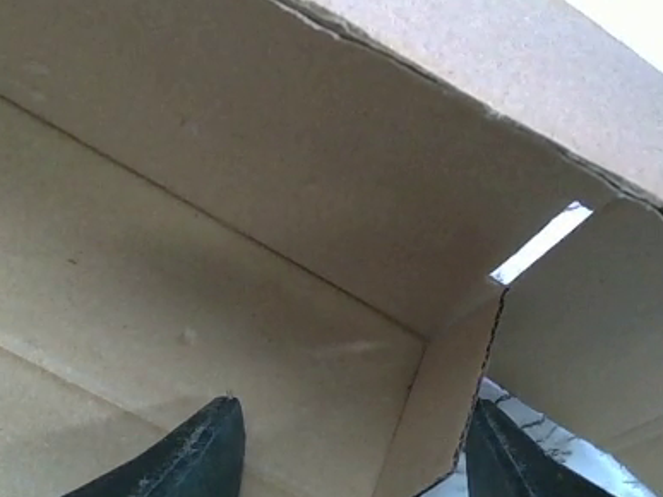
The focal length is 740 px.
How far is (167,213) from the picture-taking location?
171mm

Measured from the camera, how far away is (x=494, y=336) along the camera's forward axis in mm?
165

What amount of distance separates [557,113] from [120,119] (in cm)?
9.6

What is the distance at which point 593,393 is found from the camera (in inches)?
6.46

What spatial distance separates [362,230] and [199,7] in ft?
0.179

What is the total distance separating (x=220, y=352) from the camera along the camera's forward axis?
162mm

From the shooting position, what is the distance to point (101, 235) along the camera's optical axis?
0.534 feet

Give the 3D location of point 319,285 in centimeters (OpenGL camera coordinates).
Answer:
(-0.3, -0.9, -17.8)

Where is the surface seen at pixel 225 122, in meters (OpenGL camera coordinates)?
(-0.020, 0.024, -0.147)

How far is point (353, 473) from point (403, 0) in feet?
0.333

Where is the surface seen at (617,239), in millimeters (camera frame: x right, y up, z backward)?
(50, 2, -126)

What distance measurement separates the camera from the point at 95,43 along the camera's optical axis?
145mm

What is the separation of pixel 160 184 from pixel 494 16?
90mm

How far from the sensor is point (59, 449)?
0.470 feet

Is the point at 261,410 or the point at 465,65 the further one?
the point at 261,410

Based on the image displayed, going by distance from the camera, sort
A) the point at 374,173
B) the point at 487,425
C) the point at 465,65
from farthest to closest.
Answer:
1. the point at 374,173
2. the point at 487,425
3. the point at 465,65

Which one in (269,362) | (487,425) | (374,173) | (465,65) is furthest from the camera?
(269,362)

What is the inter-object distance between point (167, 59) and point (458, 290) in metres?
0.075

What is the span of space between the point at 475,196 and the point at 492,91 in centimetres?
4.1

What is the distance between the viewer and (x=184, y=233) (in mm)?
170

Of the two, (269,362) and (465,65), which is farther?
(269,362)

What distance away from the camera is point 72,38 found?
14.7 cm
